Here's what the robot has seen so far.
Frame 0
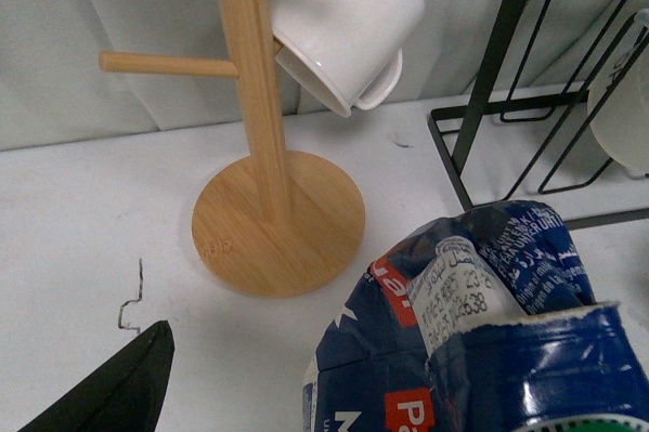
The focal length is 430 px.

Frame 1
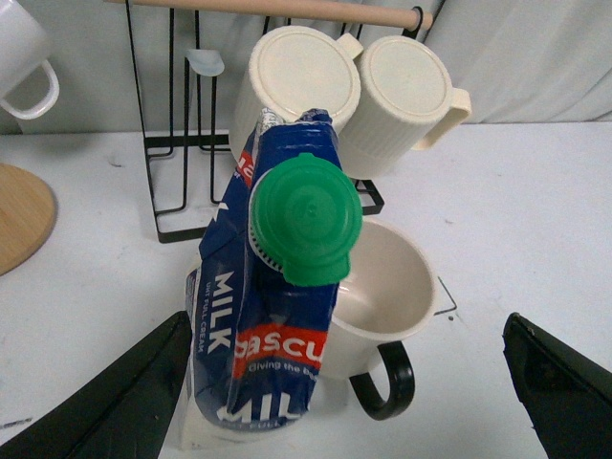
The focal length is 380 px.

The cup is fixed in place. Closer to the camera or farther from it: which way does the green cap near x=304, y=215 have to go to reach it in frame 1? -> Farther
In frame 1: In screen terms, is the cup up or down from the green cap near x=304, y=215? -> Up
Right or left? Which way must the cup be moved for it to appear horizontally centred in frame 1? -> Right
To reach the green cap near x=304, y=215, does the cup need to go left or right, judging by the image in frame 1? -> Right
